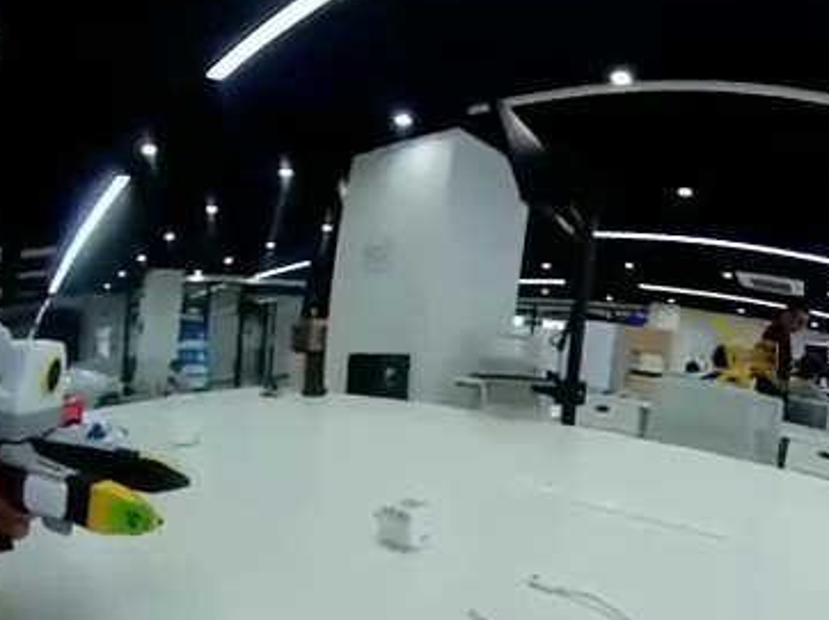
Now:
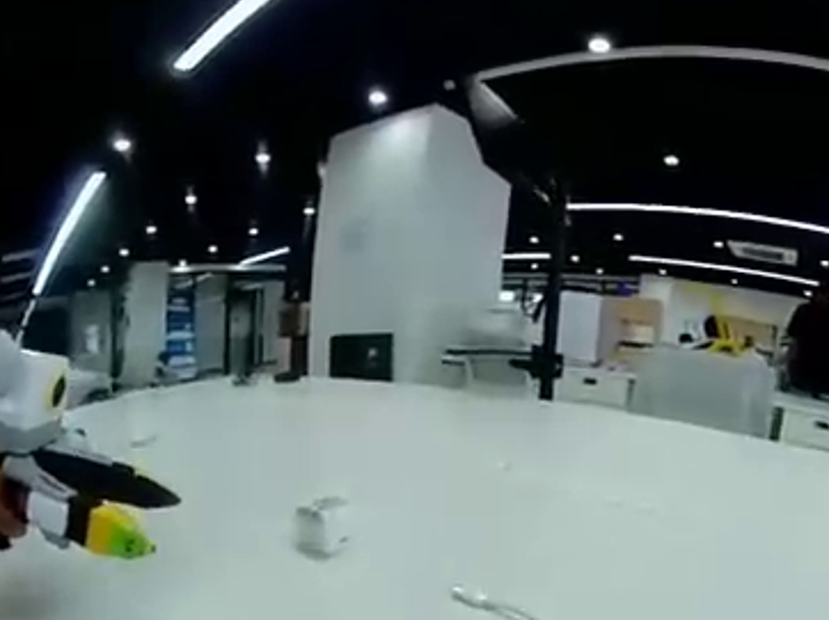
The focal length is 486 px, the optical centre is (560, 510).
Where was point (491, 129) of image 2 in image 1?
[520, 156]
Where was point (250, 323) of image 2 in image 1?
[262, 337]
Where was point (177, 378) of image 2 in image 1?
[189, 387]
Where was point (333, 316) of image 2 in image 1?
[350, 334]
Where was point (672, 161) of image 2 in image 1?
[685, 192]
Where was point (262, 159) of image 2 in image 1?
[284, 173]
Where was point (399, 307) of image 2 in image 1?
[416, 328]
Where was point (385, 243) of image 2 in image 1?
[405, 265]
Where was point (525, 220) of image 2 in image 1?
[540, 247]
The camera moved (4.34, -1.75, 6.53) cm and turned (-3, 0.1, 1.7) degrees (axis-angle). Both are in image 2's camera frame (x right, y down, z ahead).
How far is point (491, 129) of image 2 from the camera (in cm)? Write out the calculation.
Same point in image 1: (520, 156)
Lens distortion: too large to triangulate
Depth ≈ 79.5 cm
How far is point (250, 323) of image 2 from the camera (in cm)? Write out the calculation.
Same point in image 1: (262, 337)
Lens distortion: too large to triangulate
Depth ≈ 495.8 cm
